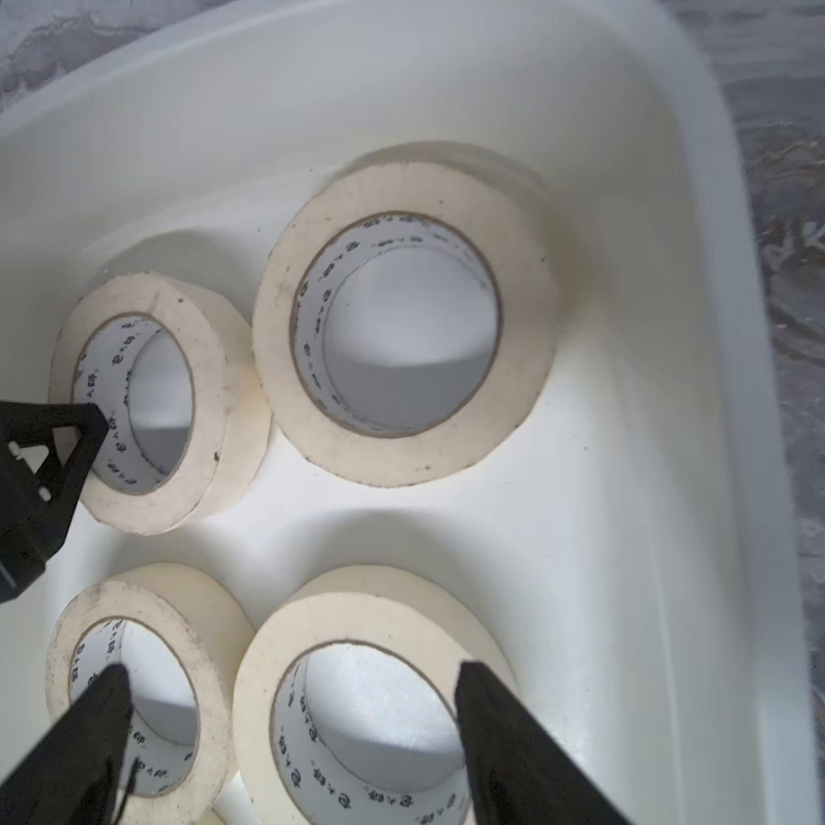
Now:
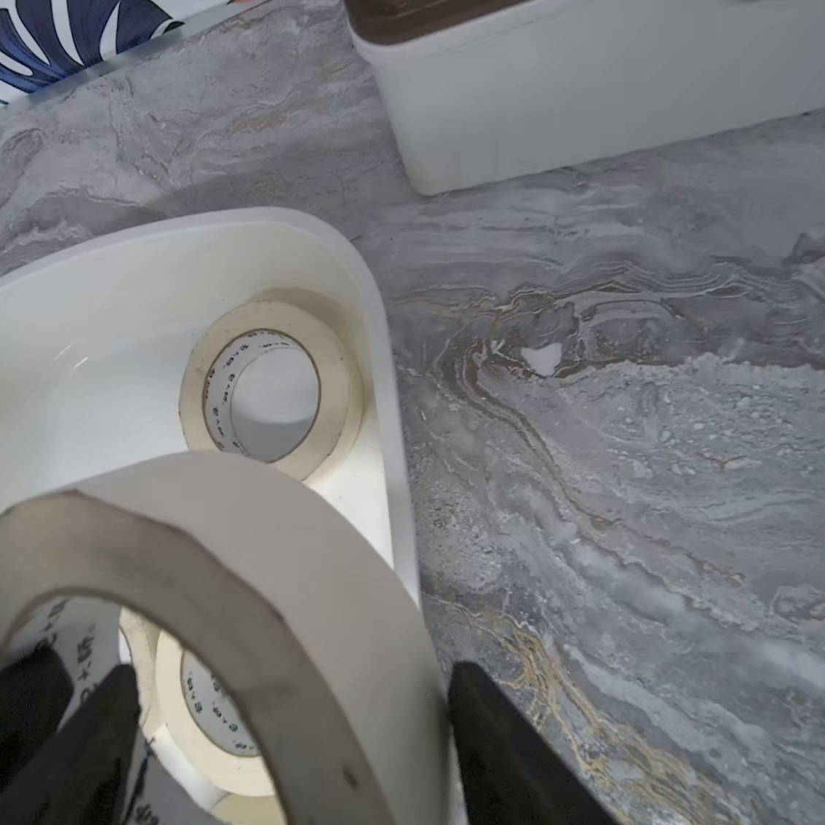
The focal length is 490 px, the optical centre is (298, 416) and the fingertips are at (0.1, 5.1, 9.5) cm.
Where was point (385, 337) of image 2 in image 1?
[731, 171]
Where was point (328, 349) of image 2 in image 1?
[513, 236]
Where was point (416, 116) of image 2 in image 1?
out of view
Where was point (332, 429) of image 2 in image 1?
[526, 379]
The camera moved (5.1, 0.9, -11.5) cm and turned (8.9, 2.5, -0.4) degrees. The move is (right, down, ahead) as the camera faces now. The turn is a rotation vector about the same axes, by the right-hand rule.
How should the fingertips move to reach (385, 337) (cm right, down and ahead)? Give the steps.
In image 1: (731, 171)
Lens distortion: small
Corrected for the turn = (731, 171) rotated by (-8.9, -2.5, 0.4) degrees = (672, 269)
Disparity in x = 672 − 385 = 287 px
Pixels from centre = 672 − 298 = 374 px
Depth = (focal length × move right − pixels from centre × move ahead) ÷ disparity = (490 × 5.1 − 374 × (-11.5)) ÷ 287 = (2499 − (-4301)) ÷ 287 = 6800 ÷ 287 = 23.7 cm
Right of the camera ≈ 4.2 cm
Down from the camera ≈ -3.5 cm
Offset = (right, down, depth) − fingertips = (4.2, -3.5, 23.7) − (0.1, 5.1, 9.5) = (4.1, -8.6, 14.2) cm
Between the fingers? no
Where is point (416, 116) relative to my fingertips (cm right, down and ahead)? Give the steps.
In image 1: out of view, so can't triangulate
Estimated depth ≈ 24.6 cm
Right of the camera ≈ 5.9 cm
Down from the camera ≈ -14.1 cm
Offset = (right, down, depth) − fingertips = (5.9, -14.1, 24.6) − (0.1, 5.1, 9.5) = (5.8, -19.2, 15.1) cm
Between the fingers? no
